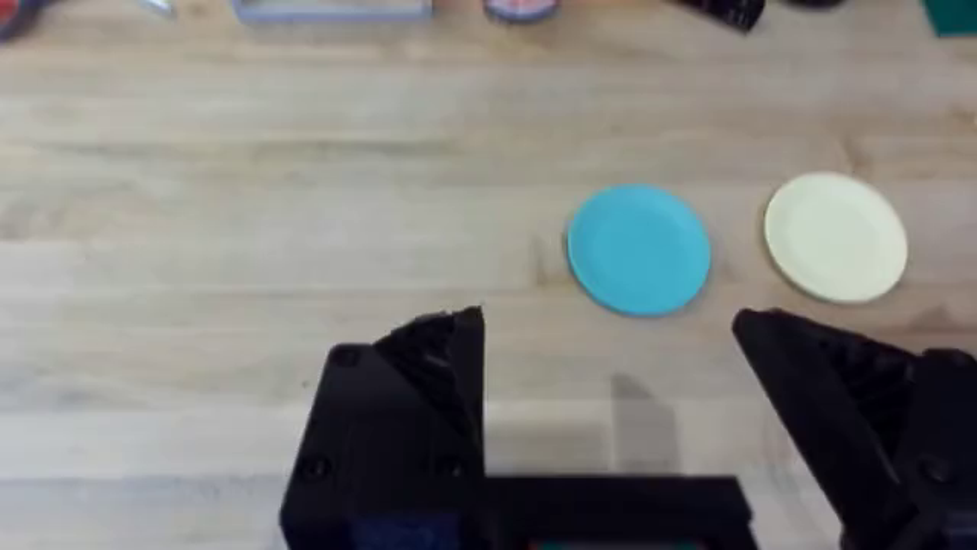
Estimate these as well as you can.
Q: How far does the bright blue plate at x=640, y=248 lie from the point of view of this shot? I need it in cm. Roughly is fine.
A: About 45 cm.
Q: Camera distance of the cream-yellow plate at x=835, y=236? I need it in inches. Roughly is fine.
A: About 18 in from the camera.
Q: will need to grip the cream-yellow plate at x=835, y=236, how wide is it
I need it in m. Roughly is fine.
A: Close to 0.12 m.
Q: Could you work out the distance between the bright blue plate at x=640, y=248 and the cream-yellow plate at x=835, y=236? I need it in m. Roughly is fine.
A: Looks like 0.16 m.
